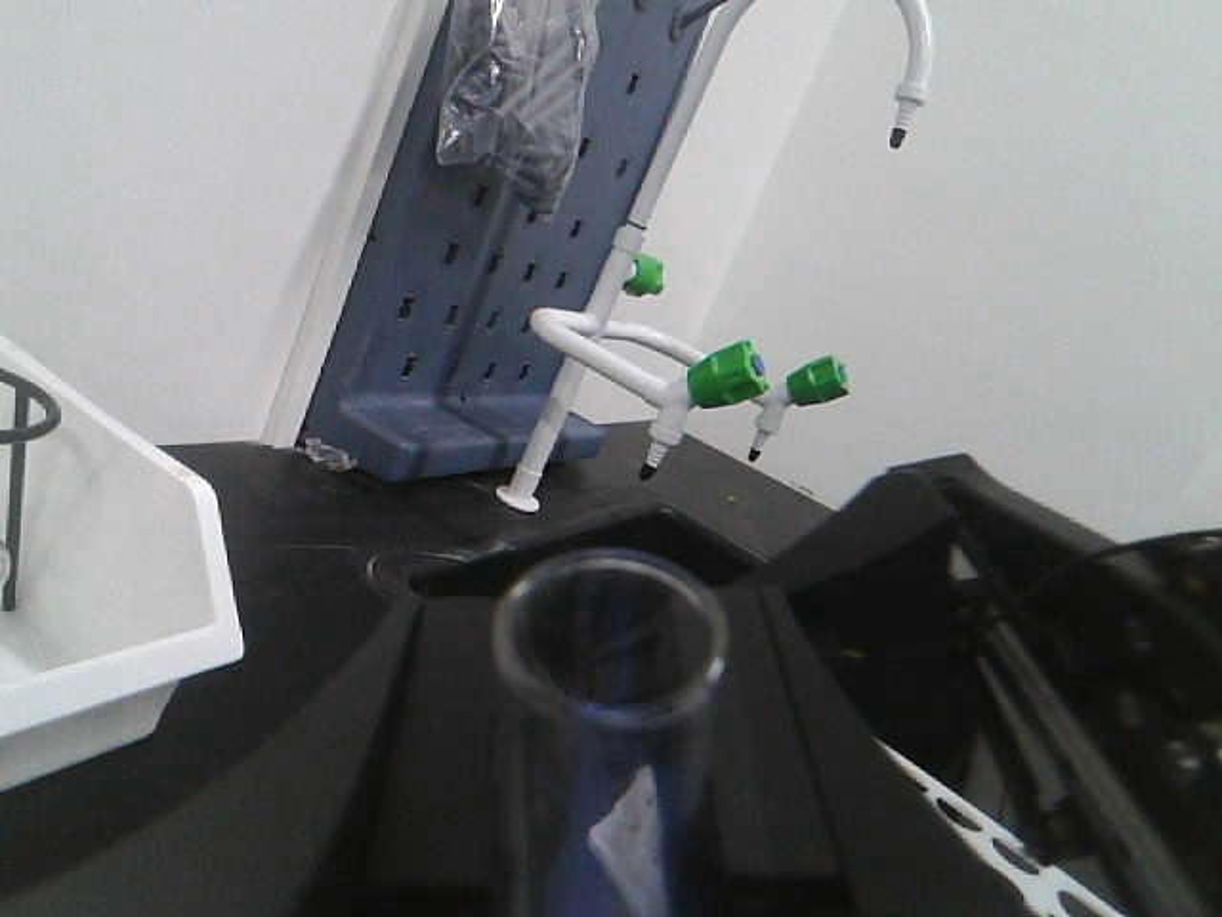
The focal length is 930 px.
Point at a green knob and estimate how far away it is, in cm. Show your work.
Location: (728, 377)
Opposite edges: (690, 392), (762, 363)
Size in the image = sqrt((762 - 690)**2 + (392 - 363)**2) = 78 px
Actual size ~ 5.6 cm
Distance from the camera = focal length * actual size / size in the image = 930 * 5.6 / 78 = 66.8 cm
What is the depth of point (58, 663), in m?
0.429
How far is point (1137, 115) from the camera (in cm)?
121.2
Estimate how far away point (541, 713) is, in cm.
8.0
